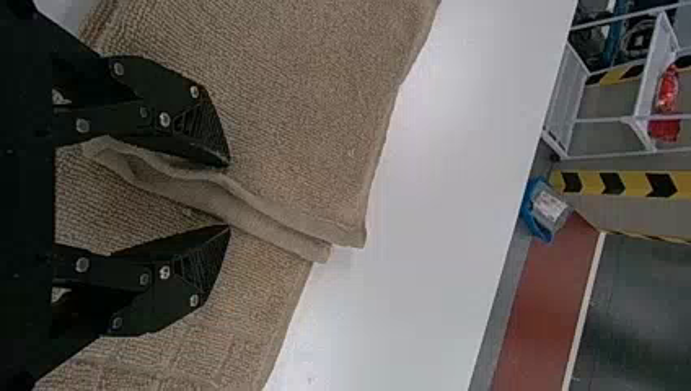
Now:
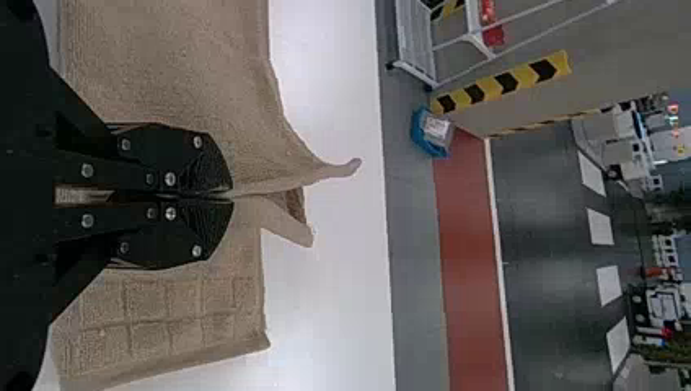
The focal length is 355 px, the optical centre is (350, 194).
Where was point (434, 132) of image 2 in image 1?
[545, 211]
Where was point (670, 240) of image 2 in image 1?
out of view
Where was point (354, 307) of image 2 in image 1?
out of view
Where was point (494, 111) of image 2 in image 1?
[628, 209]
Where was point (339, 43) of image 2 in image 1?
[487, 147]
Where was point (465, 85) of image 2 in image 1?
[602, 170]
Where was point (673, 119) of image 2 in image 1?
out of view
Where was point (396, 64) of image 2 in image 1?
hidden
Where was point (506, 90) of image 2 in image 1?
[655, 193]
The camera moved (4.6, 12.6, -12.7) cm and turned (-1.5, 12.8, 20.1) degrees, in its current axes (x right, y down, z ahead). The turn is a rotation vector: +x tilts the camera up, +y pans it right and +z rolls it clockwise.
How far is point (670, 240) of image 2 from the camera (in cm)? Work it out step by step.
In image 1: out of view, so can't triangulate
Estimated depth ≈ 1005.1 cm
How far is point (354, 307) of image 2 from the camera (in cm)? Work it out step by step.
In image 1: out of view, so can't triangulate
Estimated depth ≈ 44.3 cm
